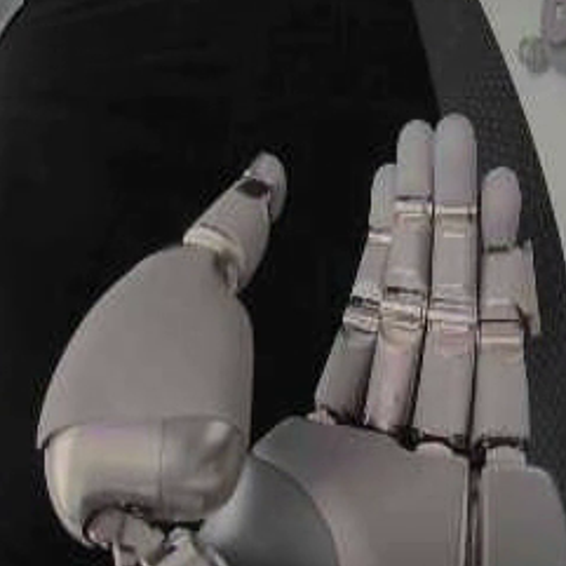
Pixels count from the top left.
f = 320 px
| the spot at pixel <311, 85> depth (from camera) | 32.7 inches |
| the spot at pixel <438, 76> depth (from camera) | 13.7 inches |
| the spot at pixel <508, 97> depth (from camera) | 8.5 inches |
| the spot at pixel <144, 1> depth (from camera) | 40.0 inches |
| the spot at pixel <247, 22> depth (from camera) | 36.1 inches |
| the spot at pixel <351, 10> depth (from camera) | 35.5 inches |
